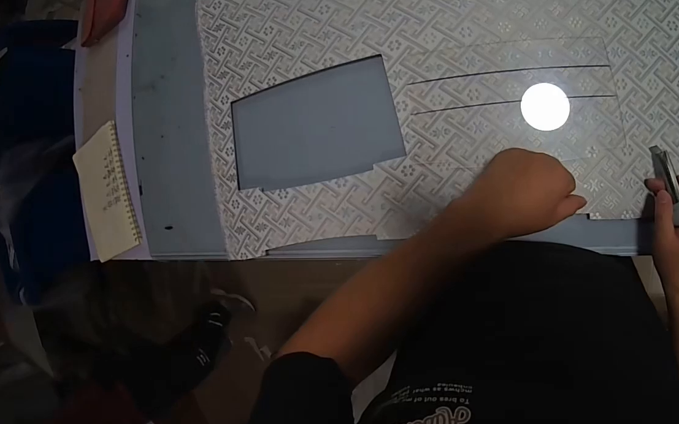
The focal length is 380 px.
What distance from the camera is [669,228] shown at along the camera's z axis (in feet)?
0.989

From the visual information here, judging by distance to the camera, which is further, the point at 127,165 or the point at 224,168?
the point at 127,165

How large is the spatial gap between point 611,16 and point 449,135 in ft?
0.909

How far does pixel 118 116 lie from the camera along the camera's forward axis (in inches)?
28.85

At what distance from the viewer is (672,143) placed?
33.1 centimetres

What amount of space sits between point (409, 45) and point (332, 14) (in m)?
0.124

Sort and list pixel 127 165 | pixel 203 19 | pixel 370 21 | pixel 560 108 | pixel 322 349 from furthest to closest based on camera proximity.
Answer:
1. pixel 560 108
2. pixel 127 165
3. pixel 203 19
4. pixel 370 21
5. pixel 322 349

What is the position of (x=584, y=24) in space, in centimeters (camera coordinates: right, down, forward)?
(28.8, -24.8, 35.6)

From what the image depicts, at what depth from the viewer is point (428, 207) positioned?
0.475 metres

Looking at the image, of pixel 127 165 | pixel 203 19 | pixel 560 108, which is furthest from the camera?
pixel 560 108

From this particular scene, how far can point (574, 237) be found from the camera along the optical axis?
40.5 centimetres

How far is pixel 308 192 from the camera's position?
540 mm

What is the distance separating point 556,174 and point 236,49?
0.494 metres

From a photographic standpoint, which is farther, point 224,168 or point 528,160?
point 224,168

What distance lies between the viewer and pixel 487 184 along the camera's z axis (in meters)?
0.327

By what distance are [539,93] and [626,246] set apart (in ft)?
4.454

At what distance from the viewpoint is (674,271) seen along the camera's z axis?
0.298 m

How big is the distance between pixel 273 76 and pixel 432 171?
27.2 centimetres

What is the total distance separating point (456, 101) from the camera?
43.8 centimetres

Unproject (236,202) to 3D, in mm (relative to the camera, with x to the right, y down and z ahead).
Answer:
(-167, -18, 592)

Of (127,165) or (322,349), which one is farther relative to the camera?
(127,165)

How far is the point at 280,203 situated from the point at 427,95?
0.258m

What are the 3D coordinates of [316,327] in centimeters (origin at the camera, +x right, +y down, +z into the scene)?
(-2.3, 10.5, 33.6)
